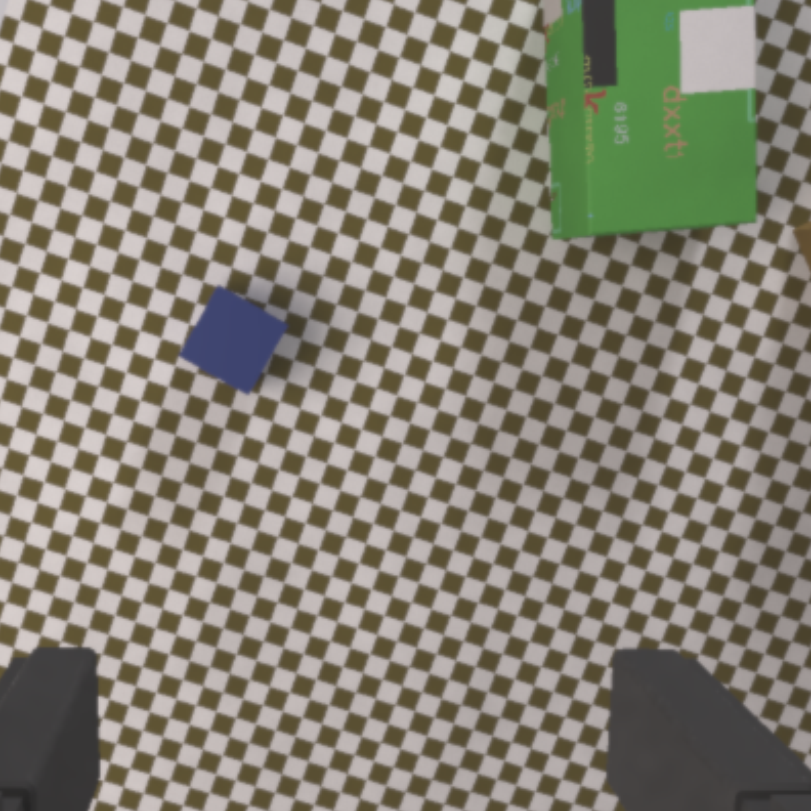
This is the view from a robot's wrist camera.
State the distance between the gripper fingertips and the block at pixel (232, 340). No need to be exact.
approx. 25 cm

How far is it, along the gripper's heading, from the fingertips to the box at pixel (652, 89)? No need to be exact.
approx. 23 cm

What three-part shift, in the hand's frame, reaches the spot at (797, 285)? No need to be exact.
19 cm to the right, then 5 cm up, then 28 cm forward

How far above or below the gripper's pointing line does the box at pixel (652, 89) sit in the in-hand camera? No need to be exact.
11 cm up

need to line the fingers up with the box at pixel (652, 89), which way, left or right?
right

